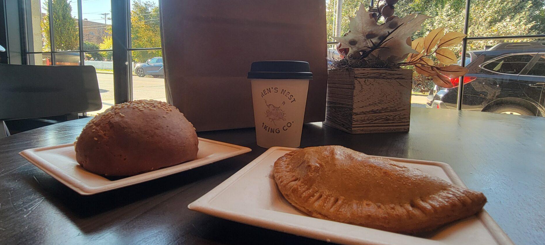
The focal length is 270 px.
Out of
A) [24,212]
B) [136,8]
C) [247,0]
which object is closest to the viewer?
[24,212]

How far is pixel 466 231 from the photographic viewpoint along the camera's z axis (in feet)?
0.73

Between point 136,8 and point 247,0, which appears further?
point 136,8

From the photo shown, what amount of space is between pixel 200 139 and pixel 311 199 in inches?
12.8

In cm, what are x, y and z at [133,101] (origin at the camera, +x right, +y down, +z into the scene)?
(-23, -4, 44)

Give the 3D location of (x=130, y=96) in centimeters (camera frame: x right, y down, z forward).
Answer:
(-129, -24, 237)

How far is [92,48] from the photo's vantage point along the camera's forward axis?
2530mm

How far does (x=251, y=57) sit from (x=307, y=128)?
248 mm

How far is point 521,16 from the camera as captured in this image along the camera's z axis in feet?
5.39

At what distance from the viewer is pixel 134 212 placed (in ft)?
0.89

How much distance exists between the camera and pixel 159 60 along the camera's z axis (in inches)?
84.5

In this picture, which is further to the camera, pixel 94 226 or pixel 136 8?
pixel 136 8

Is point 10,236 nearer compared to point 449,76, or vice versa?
point 10,236

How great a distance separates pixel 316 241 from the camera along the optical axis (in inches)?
9.2

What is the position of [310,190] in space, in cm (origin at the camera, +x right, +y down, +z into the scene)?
(4, 7, 28)

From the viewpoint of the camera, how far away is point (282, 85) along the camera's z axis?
501 millimetres

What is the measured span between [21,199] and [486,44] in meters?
2.18

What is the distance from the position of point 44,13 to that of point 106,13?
113 cm

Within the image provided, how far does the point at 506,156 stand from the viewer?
20.8 inches

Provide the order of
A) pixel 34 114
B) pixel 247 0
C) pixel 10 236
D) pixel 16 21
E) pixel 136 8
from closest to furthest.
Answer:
pixel 10 236
pixel 247 0
pixel 34 114
pixel 136 8
pixel 16 21

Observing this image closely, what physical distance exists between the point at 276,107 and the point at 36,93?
3.66 ft

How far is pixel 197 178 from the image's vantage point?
0.37m

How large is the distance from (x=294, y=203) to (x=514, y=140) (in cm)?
65
